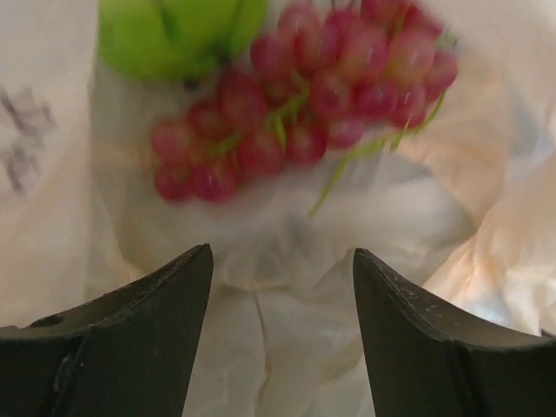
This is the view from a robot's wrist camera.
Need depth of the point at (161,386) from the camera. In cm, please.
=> The camera is 9.7 cm from the point at (161,386).
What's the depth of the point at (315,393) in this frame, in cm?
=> Roughly 18.0 cm from the viewpoint.
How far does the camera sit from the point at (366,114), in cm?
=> 17.2 cm, roughly.
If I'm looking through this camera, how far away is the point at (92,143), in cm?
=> The depth is 16.1 cm.
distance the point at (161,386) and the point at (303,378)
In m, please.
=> About 0.099 m.
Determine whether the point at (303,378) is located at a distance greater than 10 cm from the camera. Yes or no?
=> Yes.
